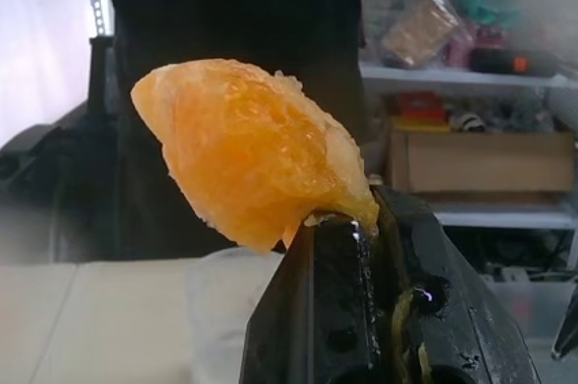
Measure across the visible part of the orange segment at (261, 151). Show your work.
Actual size ≈ 3.0 cm
Edges: (183, 192), (331, 116)
Size in pixels = √((331 - 183)² + (192 - 116)²) = 166 px
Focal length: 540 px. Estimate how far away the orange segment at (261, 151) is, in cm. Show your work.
Distance = focal length × actual size / size in pixels = 540 × 3.0 / 166 = 9.8 cm
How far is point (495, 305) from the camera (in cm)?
6.9
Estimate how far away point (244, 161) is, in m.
0.090
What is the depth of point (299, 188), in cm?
8.8
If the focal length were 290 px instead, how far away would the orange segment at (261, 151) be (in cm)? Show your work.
Distance = focal length × actual size / size in pixels = 290 × 3.0 / 166 = 5.2 cm
